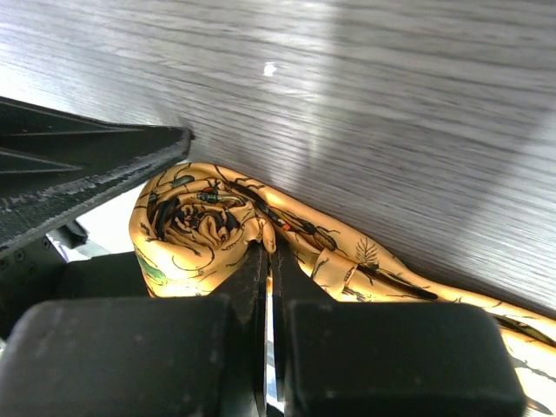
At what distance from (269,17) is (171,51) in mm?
39

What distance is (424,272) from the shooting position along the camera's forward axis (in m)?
0.121

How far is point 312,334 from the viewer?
40 millimetres

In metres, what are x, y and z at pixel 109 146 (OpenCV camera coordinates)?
(-0.059, -0.021, 0.117)

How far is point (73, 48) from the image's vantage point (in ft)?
0.416

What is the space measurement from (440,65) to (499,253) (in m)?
0.059

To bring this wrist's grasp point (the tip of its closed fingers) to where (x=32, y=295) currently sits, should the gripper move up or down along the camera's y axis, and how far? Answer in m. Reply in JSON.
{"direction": "down", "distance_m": 0.021}

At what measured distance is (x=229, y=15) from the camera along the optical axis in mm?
83

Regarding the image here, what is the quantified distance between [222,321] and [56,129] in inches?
4.66

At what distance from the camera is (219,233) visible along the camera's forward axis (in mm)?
126

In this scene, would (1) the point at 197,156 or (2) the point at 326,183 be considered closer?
(2) the point at 326,183

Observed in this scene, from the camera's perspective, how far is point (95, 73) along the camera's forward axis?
132 mm

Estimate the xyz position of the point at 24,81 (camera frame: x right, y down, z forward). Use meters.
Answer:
(-0.128, -0.064, 0.169)

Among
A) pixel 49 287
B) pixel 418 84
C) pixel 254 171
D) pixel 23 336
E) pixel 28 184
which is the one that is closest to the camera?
pixel 23 336

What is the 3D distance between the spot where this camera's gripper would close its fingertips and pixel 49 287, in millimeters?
110

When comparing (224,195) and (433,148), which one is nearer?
(433,148)

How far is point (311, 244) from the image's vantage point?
0.128 metres

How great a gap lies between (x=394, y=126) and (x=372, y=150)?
0.011m

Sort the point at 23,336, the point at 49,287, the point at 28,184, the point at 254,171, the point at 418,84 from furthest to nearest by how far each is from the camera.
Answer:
the point at 49,287, the point at 254,171, the point at 28,184, the point at 418,84, the point at 23,336

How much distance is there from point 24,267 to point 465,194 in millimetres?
172

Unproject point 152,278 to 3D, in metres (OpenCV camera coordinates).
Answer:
(-0.049, 0.027, 0.130)

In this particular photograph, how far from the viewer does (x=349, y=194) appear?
0.110 meters

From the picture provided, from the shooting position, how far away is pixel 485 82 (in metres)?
0.065

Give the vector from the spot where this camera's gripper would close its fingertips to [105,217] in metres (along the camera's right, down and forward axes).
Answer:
(-0.146, -0.010, 0.140)

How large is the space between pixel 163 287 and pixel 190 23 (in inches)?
3.62

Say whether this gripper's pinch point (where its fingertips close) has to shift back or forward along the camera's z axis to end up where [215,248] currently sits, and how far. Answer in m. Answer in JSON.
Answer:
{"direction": "back", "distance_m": 0.026}

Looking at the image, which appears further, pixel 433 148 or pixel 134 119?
pixel 134 119
